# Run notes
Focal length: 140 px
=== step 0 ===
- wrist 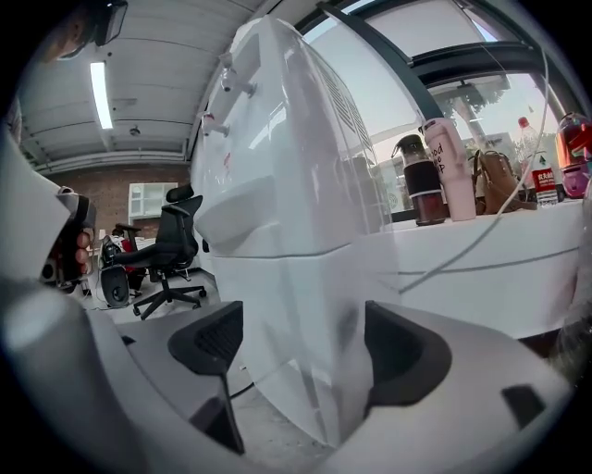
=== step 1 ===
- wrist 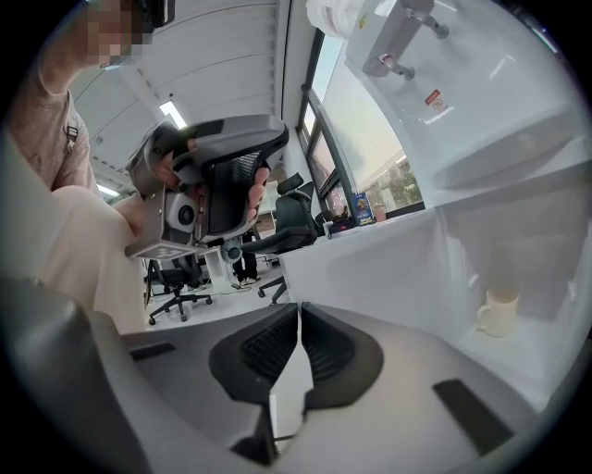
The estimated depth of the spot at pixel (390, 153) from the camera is 819 millimeters.
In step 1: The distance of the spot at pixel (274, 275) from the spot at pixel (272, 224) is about 1359 millimeters.
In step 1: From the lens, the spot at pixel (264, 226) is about 3053 millimeters away.
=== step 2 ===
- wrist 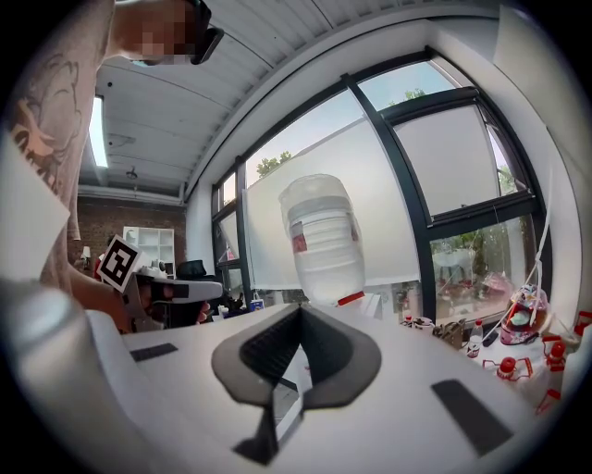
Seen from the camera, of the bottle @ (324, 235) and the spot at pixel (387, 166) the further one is the spot at pixel (387, 166).
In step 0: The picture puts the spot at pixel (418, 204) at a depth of 287 millimeters.
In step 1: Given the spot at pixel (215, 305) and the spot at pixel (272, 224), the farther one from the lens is the spot at pixel (272, 224).
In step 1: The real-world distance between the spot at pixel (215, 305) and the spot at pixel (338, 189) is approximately 2025 millimeters.
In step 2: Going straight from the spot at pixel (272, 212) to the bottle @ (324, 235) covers 1067 millimeters.
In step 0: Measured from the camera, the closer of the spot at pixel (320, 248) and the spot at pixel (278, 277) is the spot at pixel (320, 248).
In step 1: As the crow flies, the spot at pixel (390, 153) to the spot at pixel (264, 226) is 2694 millimeters.
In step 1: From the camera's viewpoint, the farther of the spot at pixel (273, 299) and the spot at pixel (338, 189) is the spot at pixel (338, 189).
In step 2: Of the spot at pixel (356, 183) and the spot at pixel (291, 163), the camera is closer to the spot at pixel (356, 183).
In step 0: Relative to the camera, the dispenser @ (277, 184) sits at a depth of 88 millimeters.
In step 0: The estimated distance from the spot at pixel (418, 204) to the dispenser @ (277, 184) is 372 millimeters.
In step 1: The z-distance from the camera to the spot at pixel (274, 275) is 2026 millimeters.
